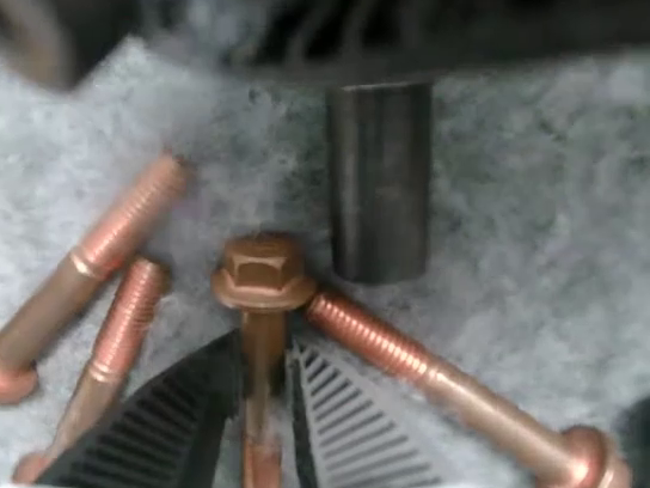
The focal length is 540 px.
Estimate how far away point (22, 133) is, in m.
0.106
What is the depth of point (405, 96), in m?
0.085
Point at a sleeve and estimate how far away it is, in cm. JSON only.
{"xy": [378, 185], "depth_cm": 9.0}
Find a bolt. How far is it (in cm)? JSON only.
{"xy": [262, 285], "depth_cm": 9.8}
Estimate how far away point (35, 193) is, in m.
0.111
